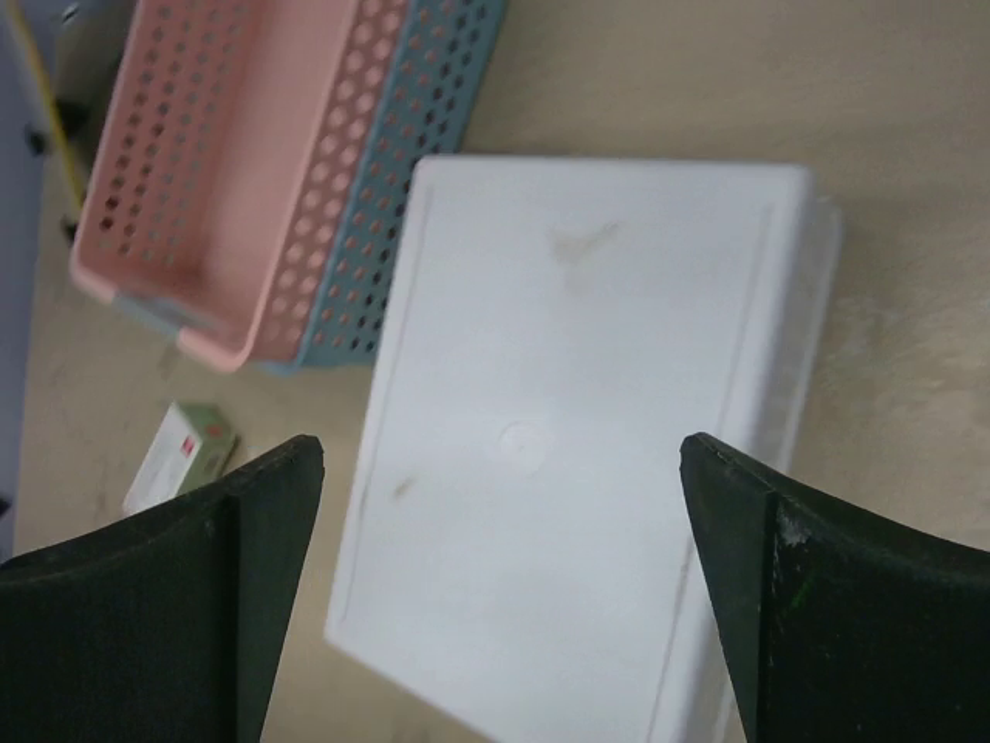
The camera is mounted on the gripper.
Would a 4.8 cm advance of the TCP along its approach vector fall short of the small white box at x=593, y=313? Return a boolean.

True

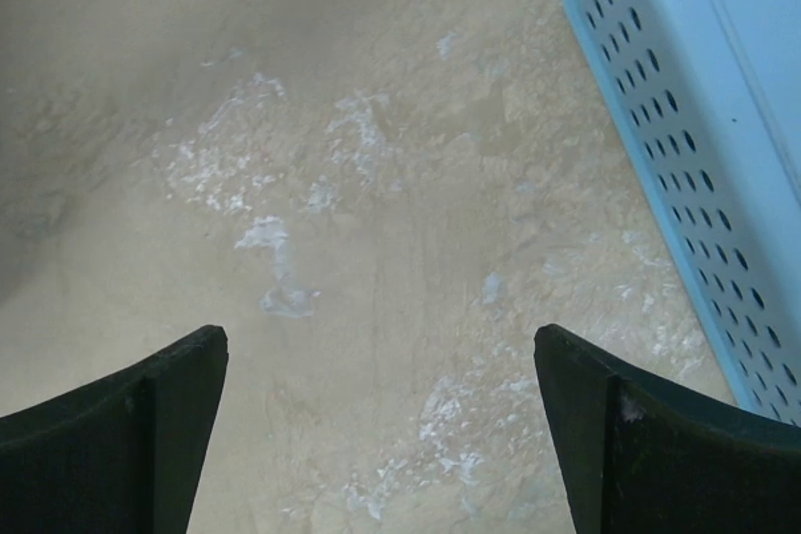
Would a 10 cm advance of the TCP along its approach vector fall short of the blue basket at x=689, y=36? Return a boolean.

False

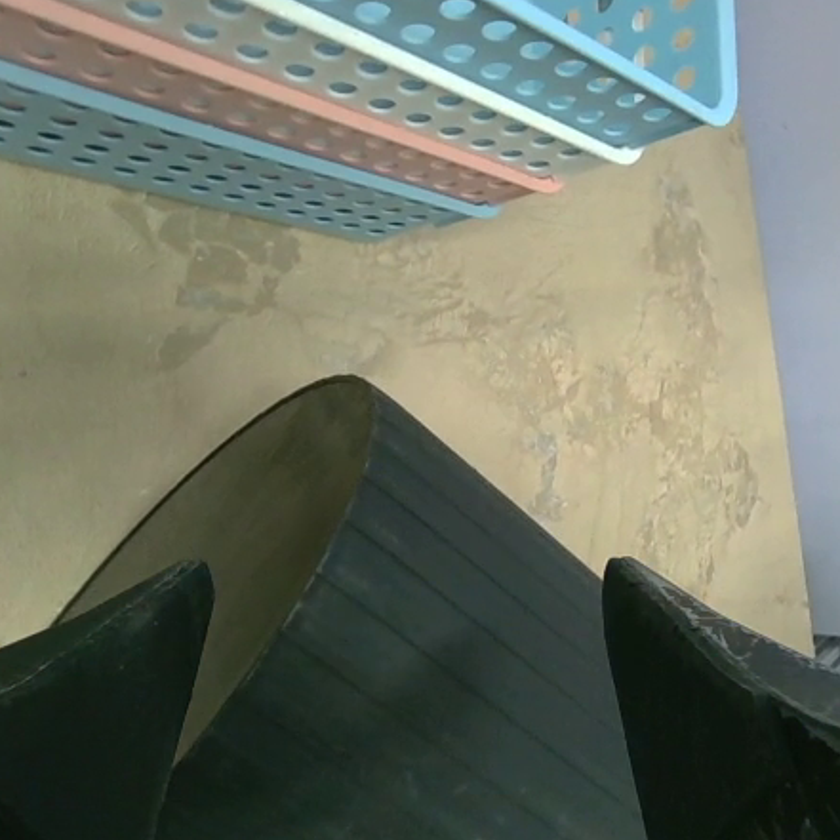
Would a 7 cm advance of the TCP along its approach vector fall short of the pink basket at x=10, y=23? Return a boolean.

True

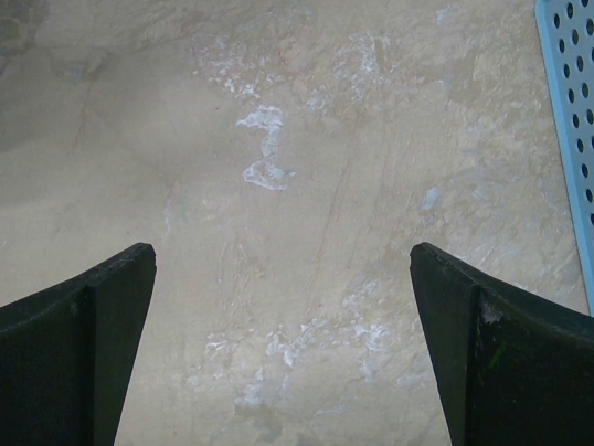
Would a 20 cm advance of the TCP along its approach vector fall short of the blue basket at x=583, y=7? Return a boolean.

False

